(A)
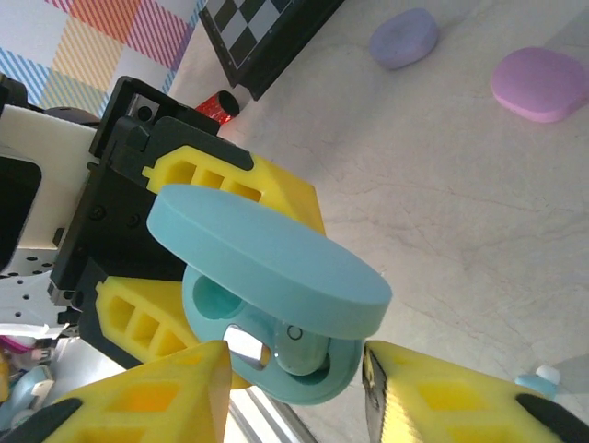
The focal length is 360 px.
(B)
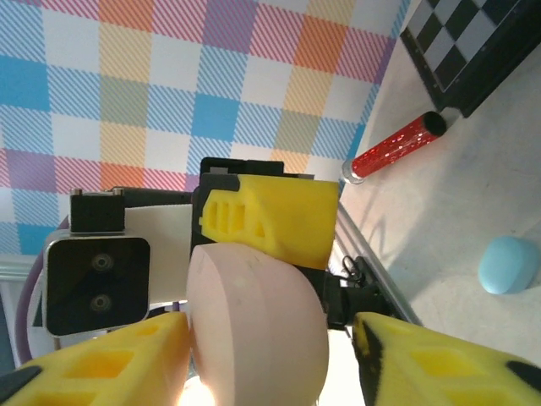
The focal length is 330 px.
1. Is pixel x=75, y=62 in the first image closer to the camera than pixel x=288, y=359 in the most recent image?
no
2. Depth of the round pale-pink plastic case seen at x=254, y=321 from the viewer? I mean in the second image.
7.0 cm
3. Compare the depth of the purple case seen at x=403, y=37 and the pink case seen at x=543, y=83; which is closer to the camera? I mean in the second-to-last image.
the pink case
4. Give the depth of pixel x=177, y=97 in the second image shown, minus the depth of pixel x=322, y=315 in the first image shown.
57.6 cm
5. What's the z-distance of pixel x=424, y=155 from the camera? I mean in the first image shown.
31.4 cm
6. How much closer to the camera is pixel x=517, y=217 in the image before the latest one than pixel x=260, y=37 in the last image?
35.0 cm
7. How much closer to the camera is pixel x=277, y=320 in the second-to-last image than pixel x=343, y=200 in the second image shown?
62.8 cm
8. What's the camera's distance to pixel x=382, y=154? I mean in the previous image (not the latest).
34.1 cm
